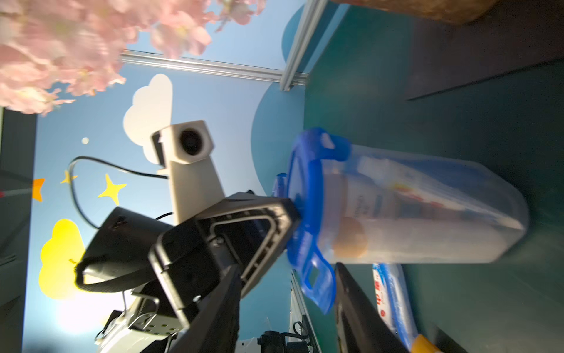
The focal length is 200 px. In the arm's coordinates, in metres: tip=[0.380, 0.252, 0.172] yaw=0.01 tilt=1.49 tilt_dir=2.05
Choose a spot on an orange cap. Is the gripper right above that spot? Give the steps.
Orange cap: at (351, 237)
Where the gripper would land: (545, 288)
Offset right in the picture ≈ 0.001 m
Offset up in the picture ≈ 0.020 m
Picture right, in the arm's axes = (cos(yaw), sin(yaw)) = (cos(0.01), sin(0.01)) = (1.000, 0.010)
Picture up, in the arm's axes = (-sin(yaw), cos(yaw)) = (-0.010, 1.000)
Move = offset right × picture right + offset up × picture up = 0.001 × (1.000, 0.010) + 0.020 × (-0.010, 1.000) = (0.001, 0.020) m
New position = tip + move = (0.380, 0.252) + (0.001, 0.020) = (0.381, 0.272) m
Length of the move = √(0.001² + 0.020²) = 0.02002 m
Lined up (within 0.02 m)? 0.02002 ≥ 0.02, so no
